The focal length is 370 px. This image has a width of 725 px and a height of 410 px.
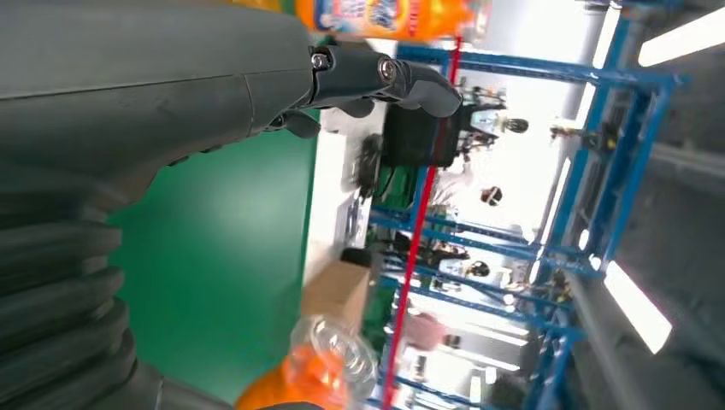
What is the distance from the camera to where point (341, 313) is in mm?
878
